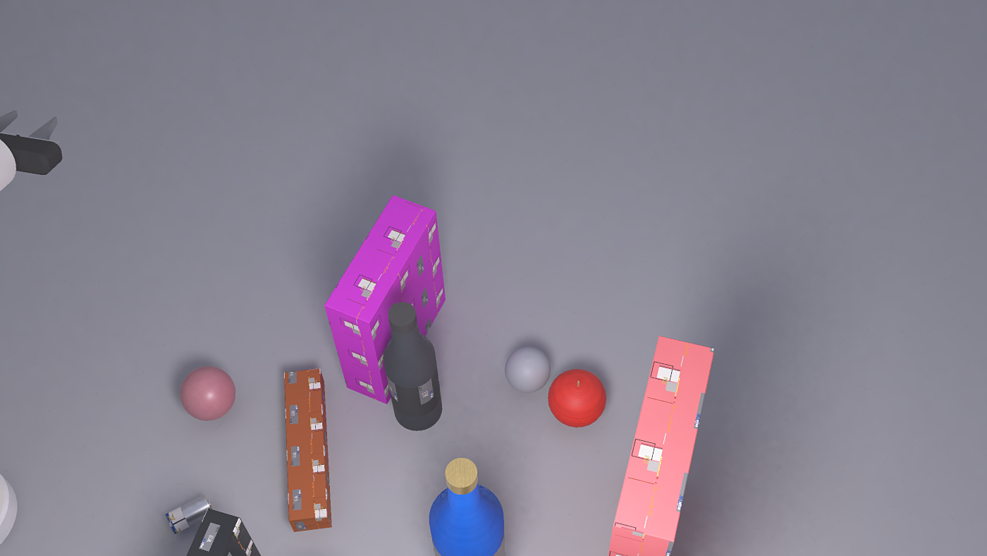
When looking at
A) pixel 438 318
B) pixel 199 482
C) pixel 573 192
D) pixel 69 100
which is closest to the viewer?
pixel 199 482

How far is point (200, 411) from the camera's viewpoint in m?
1.436

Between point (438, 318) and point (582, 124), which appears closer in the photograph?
point (438, 318)

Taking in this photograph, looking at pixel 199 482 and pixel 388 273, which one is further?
pixel 199 482

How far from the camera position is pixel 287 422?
1.436 metres

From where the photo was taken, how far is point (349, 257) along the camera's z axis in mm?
1606

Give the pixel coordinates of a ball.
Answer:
(527, 370)

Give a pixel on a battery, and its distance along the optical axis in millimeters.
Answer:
[188,514], 1390 millimeters

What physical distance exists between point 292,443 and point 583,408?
34.8 cm

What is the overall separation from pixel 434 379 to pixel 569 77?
591 millimetres

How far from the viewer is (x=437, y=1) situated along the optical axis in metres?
1.860

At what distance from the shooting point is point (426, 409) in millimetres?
1426

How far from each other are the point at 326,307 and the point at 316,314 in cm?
23.0

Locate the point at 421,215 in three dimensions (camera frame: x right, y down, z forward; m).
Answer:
(-0.083, -0.073, 1.393)

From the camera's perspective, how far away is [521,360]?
1.453 metres

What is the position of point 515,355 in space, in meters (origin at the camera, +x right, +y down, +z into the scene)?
(0.026, 0.095, 1.464)

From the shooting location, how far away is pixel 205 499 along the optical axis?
139.8 cm

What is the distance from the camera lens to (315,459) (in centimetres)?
140.9

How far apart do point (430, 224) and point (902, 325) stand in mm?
625
